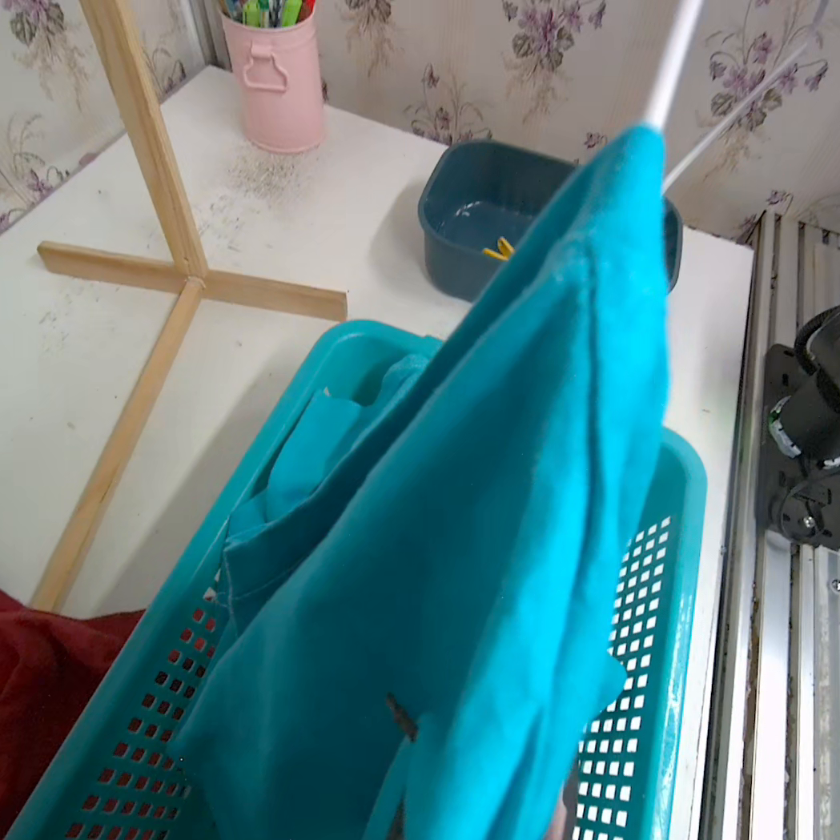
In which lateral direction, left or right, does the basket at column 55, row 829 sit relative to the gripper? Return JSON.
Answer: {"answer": "left"}
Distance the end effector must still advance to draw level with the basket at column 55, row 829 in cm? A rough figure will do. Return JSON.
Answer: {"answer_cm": 8}
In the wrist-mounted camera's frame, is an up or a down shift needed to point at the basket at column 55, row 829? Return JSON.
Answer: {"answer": "down"}
